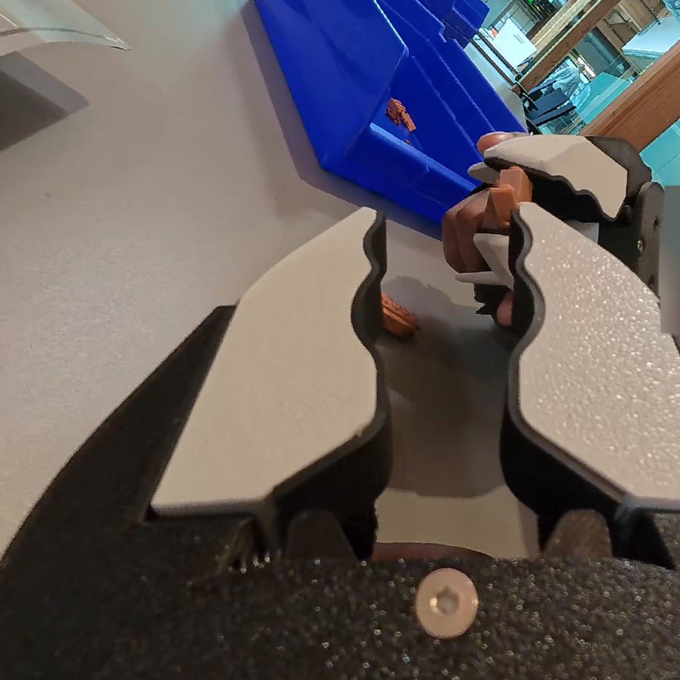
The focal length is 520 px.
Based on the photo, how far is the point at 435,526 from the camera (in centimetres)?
23.0

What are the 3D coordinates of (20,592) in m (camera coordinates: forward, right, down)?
(0.068, -0.031, 0.025)

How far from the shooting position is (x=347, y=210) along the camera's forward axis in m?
0.35

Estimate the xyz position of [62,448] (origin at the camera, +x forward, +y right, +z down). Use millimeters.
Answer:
(163, -69, 25)

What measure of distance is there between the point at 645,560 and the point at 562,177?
0.502ft

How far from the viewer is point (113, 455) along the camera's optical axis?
0.08 metres

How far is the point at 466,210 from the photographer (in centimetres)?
26.4

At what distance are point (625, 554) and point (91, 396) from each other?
153 millimetres

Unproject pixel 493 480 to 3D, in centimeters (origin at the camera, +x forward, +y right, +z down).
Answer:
(27.3, 8.2, 7.1)

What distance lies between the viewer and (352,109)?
0.33 meters

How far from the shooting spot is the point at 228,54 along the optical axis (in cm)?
37.5

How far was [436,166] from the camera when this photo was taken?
1.195 ft

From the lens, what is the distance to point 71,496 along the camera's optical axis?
76 millimetres

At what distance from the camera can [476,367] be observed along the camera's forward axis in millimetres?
332
